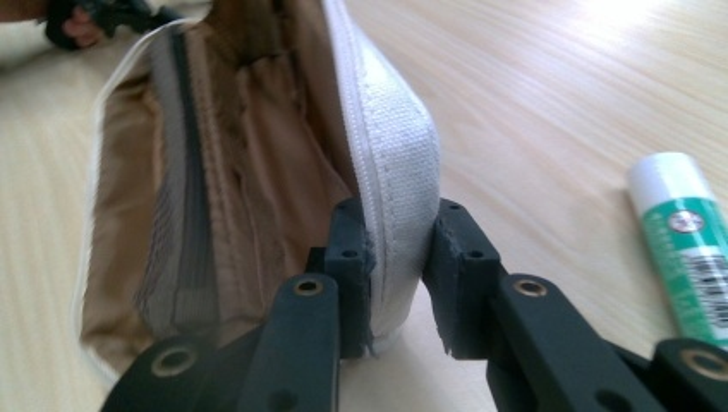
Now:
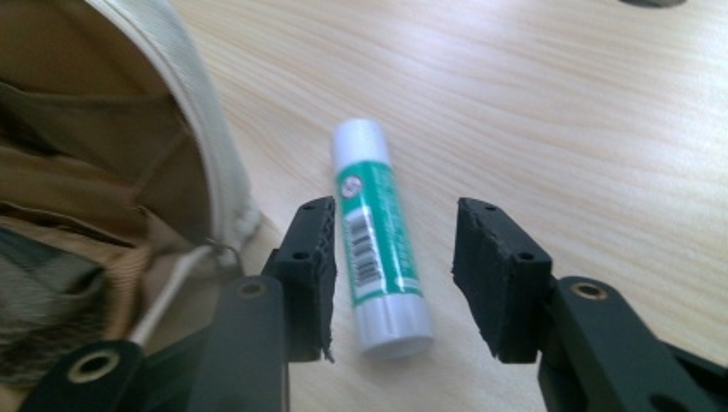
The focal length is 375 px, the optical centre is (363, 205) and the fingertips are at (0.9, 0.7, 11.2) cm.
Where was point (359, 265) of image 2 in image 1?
[717, 306]
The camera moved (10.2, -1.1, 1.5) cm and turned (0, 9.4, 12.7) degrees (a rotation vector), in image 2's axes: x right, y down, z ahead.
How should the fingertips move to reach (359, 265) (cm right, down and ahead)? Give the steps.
In image 1: (717, 306)
Lens distortion: small
With the camera's turn undone = (717, 306) rotated by (0, -9.4, -12.7) degrees = (627, 229)
Disparity in x = 627 − 359 = 268 px
Pixels from centre = 627 − 363 = 264 px
Depth = (focal length × move right − pixels from centre × move ahead) ÷ disparity = (375 × 10.2 − 264 × 1.5) ÷ 268 = (3825 − 396) ÷ 268 = 3429 ÷ 268 = 12.8 cm
Right of the camera = (x − centre x) × depth ÷ focal length = (359 − 363) × 12.8 ÷ 375 = -0.1 cm
Down from the camera = (y − centre y) × depth ÷ focal length = (265 − 205) × 12.8 ÷ 375 = 2.0 cm
From the fingertips = (right, down, depth) − fingertips = (-0.1, 2.0, 12.8) − (0.9, 0.7, 11.2) = (-1.0, 1.3, 1.6) cm
Would the fingertips close on that exact spot? no
